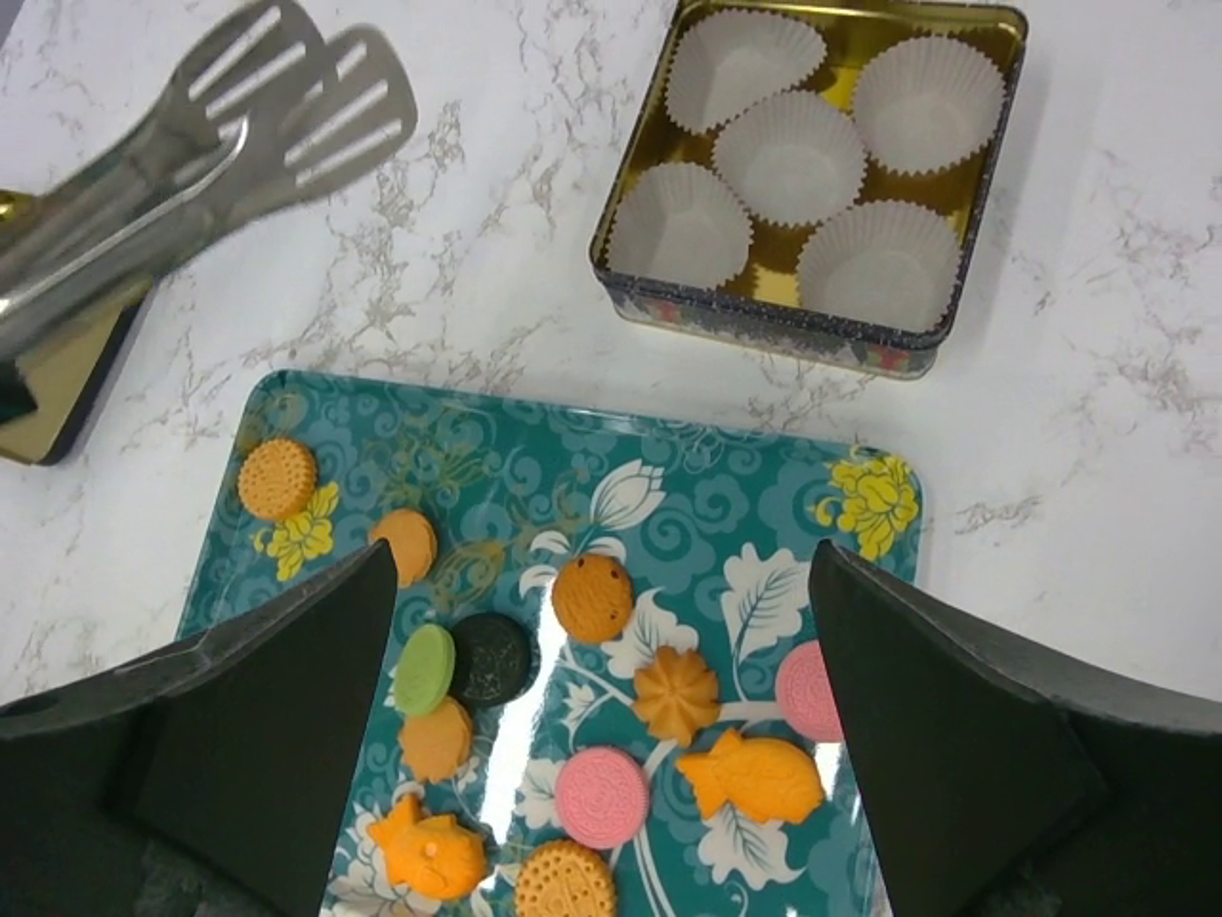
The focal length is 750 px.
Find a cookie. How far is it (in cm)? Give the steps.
Location: (673, 694)
Edges: (644, 722), (709, 666)
Size in the image = √((709 − 644)² + (722 − 666)²) = 86 px
Real size ≈ 4.0 cm
Depth = focal length × real size / size in the image = 750 × 4.0 / 86 = 34.9 cm
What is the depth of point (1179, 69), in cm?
36.8
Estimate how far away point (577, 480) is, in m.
0.392
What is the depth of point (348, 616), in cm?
12.5
